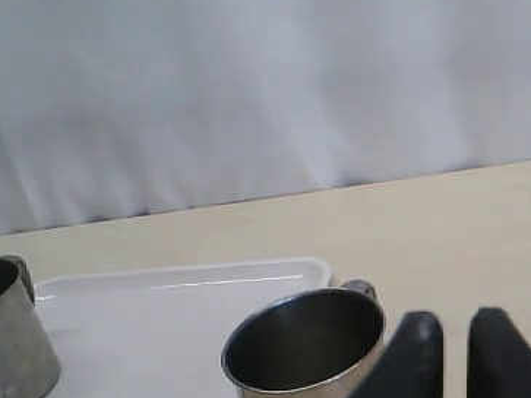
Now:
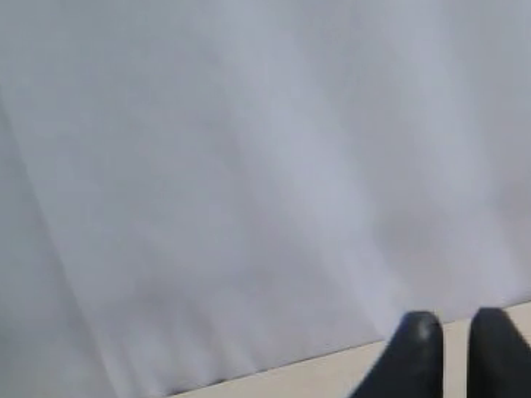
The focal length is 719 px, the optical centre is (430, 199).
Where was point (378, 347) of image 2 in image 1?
[312, 197]
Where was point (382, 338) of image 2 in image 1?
[318, 189]
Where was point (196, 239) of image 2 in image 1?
[127, 61]
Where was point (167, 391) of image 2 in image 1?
[88, 217]
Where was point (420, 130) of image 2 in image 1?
out of view
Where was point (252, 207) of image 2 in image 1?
[190, 34]
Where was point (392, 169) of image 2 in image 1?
[346, 12]
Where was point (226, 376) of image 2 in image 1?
[151, 209]
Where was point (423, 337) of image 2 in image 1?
on the gripper
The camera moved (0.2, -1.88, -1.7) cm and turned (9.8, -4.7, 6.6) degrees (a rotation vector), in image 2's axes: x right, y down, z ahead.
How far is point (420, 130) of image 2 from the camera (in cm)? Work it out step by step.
Match in image 1: out of view, so can't triangulate
Estimated depth ≈ 67.8 cm
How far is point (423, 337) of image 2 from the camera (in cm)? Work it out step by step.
Match in image 1: it moves with the camera, so can't triangulate
Estimated depth ≈ 10.4 cm
